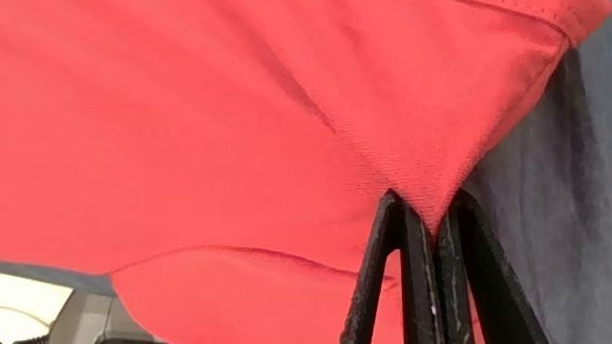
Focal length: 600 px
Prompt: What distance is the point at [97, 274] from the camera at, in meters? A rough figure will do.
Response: about 0.27 meters

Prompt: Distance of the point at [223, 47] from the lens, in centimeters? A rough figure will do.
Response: about 22 centimeters

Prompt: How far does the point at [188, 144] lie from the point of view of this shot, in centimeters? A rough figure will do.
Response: about 24 centimeters

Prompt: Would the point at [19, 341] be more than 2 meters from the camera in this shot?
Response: no

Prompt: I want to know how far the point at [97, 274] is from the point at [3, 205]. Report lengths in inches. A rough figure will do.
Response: about 2 inches

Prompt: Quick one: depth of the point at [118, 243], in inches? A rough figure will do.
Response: about 10 inches

